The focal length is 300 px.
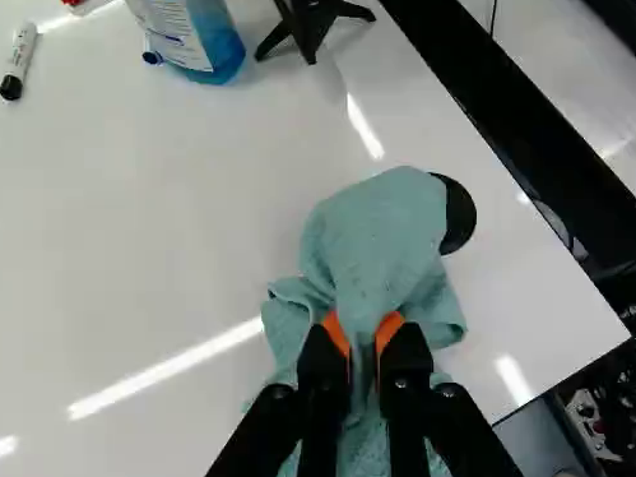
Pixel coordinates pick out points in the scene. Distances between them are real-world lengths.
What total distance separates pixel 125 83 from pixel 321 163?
0.842ft

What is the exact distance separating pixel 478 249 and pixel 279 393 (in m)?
0.230

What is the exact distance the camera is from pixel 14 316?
0.986 ft

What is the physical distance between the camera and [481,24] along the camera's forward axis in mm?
363

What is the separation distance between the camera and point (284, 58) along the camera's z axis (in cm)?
38.6

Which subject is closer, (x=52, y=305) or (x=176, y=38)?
(x=52, y=305)

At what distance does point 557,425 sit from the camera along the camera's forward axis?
0.788 metres

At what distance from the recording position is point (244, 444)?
0.336 ft

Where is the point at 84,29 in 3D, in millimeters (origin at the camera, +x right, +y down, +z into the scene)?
(-292, -263, 440)

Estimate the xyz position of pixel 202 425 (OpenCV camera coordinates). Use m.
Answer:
(-0.092, 0.150, 0.247)

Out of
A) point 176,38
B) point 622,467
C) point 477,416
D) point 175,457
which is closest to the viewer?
point 477,416

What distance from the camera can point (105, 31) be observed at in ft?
1.428

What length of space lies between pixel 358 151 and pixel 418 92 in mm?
103

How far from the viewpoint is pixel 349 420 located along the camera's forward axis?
0.129m

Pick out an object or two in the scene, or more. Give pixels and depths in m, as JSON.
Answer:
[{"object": "green towel", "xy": [383, 251], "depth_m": 0.163}]

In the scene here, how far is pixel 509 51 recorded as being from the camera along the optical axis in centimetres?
34.4

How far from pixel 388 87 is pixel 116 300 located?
0.351 m

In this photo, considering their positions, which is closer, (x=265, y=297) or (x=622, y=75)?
(x=265, y=297)
